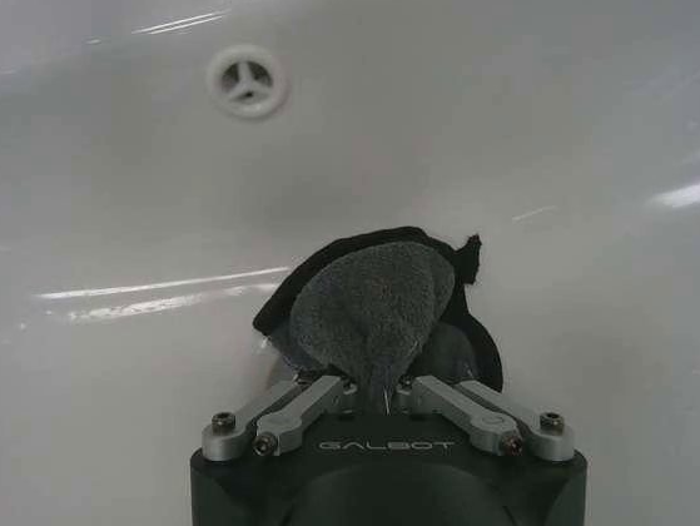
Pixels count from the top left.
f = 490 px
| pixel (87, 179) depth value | 20.8 centimetres |
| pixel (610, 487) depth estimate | 21.5 centimetres |
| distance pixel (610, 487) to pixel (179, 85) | 25.1 centimetres |
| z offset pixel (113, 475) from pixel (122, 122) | 3.1 centimetres |
